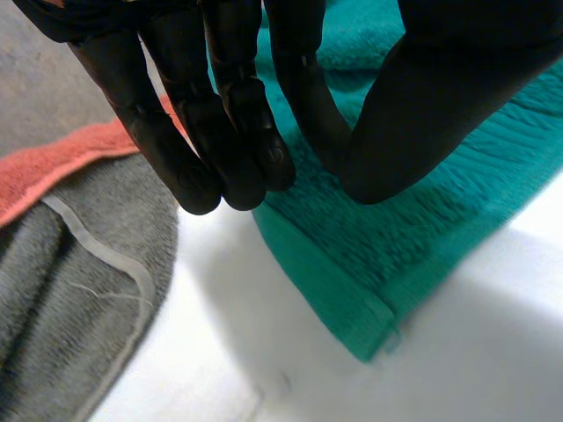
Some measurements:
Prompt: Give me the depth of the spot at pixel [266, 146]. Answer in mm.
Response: About 128 mm.

